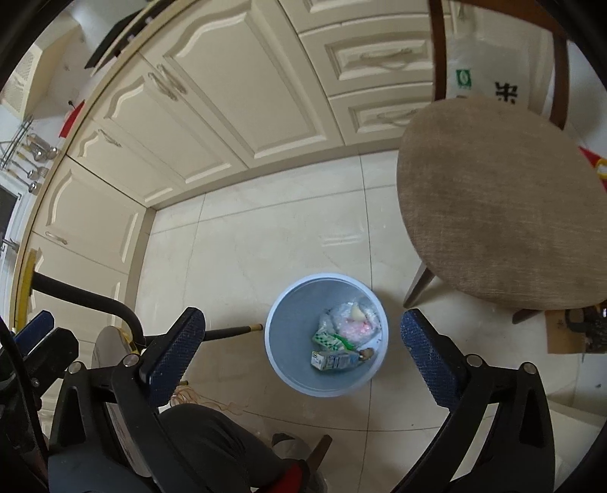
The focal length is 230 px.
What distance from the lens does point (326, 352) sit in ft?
1.923

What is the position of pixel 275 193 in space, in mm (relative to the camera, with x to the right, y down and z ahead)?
(-108, -210, 938)

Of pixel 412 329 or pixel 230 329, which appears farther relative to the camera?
pixel 230 329

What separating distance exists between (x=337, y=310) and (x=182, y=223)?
2.985 feet

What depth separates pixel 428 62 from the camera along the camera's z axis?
1.409 ft

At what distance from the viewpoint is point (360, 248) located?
2.407 ft

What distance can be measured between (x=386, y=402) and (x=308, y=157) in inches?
35.49

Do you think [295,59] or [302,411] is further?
[302,411]

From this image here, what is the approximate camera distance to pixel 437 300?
0.595 metres

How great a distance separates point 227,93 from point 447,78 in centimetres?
60.4

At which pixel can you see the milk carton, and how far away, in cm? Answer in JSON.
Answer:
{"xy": [334, 360], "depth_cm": 54.9}

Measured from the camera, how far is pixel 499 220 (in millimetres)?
223

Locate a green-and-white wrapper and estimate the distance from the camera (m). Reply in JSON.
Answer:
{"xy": [330, 338], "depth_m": 0.619}

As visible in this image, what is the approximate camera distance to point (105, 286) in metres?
0.904

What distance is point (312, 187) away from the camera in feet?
2.894

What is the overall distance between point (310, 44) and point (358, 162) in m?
0.492

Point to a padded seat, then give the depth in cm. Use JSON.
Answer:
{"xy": [501, 197], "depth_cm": 23.1}

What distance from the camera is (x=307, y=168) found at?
3.027 feet

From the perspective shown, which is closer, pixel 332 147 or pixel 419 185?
pixel 419 185

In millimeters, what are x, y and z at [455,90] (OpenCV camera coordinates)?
(382, -387, 396)
